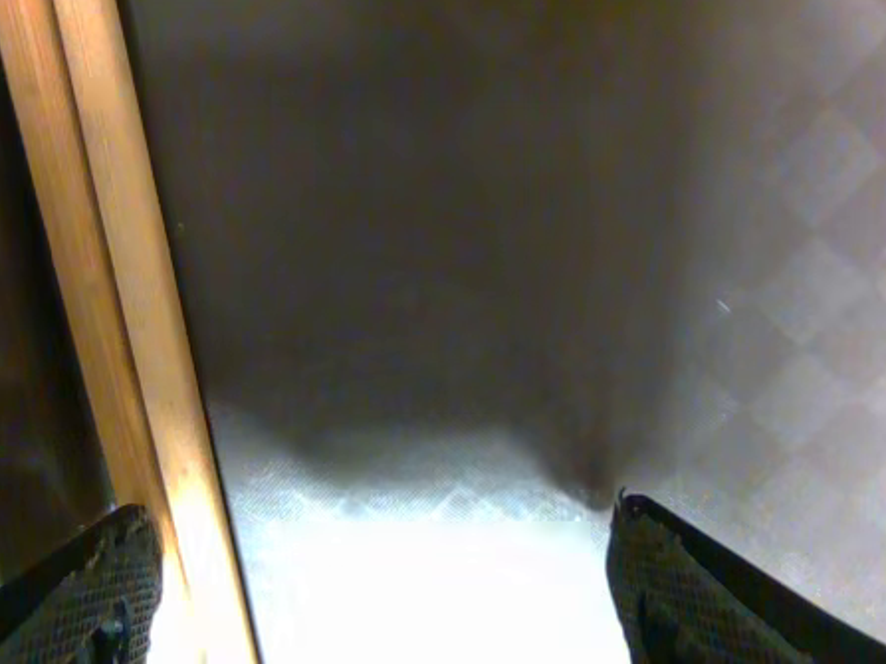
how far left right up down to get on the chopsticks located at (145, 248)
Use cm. The gripper is lined up with the chopsticks located at (145, 248) once it moves 3.1 centimeters to the left and 4.0 centimeters up.
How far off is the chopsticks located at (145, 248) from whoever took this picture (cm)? The distance between the camera and the chopsticks located at (145, 248) comes out to 8.9 centimeters.
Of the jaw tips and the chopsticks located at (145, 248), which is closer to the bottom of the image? The jaw tips are nearer the bottom of the image than the chopsticks located at (145, 248).
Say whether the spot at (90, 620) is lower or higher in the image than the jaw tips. The spot at (90, 620) is lower in the image.
